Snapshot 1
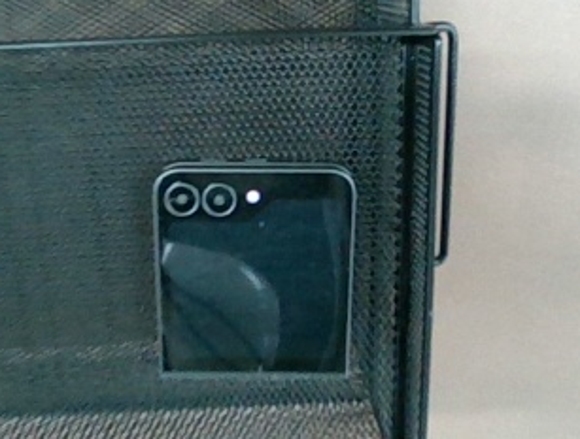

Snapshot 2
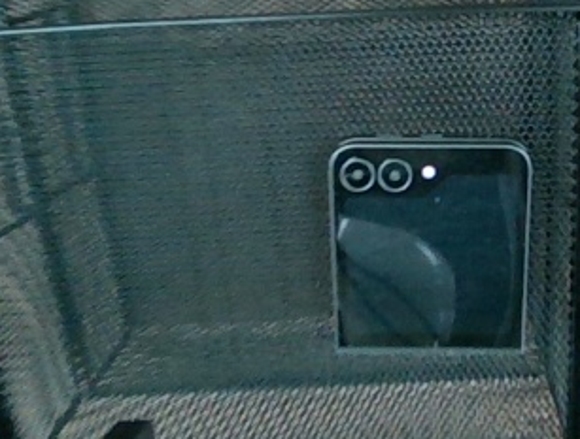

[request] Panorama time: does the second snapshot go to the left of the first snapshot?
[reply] yes
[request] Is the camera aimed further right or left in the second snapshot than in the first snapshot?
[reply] left
